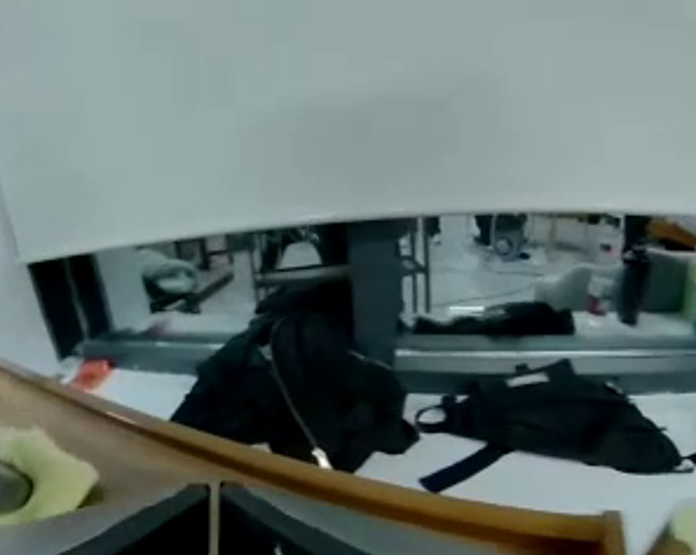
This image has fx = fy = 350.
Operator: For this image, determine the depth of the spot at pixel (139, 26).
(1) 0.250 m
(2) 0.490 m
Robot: (2)
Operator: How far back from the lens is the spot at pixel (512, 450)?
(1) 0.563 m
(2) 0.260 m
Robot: (1)
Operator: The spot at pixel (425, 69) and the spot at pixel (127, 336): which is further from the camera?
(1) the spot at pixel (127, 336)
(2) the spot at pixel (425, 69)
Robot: (1)
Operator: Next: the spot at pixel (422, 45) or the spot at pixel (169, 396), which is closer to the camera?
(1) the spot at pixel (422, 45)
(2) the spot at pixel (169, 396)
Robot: (1)
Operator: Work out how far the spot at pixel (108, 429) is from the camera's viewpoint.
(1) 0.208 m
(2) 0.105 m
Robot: (1)
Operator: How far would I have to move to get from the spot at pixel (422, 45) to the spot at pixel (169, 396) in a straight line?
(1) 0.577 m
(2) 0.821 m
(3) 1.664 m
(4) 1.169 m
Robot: (2)
